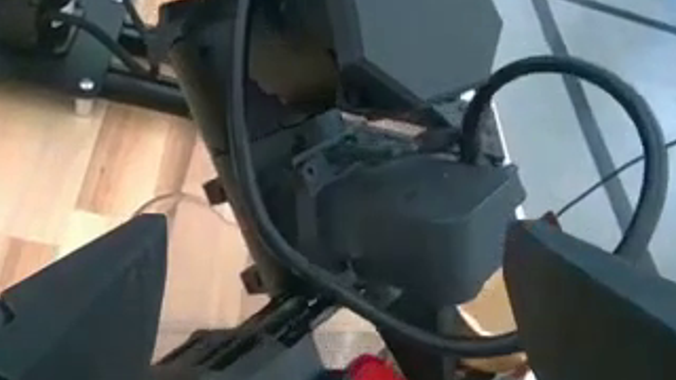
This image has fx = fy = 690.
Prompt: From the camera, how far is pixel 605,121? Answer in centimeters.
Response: approx. 230.7 cm

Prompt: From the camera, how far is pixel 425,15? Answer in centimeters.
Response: approx. 20.2 cm

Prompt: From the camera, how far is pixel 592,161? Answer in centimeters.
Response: approx. 214.3 cm

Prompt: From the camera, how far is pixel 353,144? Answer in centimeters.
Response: approx. 26.8 cm

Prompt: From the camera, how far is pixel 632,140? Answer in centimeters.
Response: approx. 228.0 cm

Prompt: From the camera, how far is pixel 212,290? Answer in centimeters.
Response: approx. 42.2 cm

